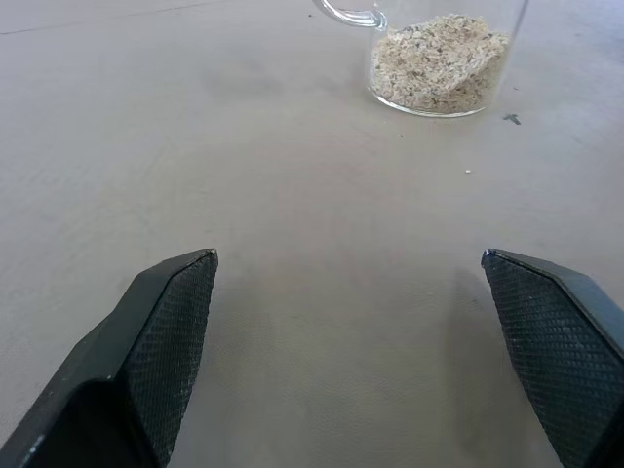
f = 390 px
[INFO] camera depth of point (195, 189): 5.4 in
[INFO] point (265, 69) minus point (64, 279) depth: 3.6 in
[INFO] depth to point (586, 97): 7.5 in
[INFO] more remote of point (526, 389) and point (337, 252): point (337, 252)
